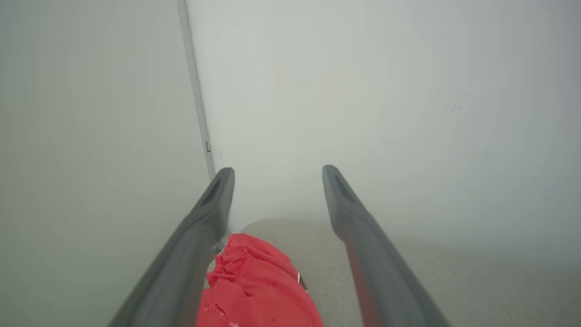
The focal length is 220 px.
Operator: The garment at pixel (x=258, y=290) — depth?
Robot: 28.4 cm
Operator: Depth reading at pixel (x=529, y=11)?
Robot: 37.9 cm
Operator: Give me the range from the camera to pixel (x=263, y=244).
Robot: 40.6 cm
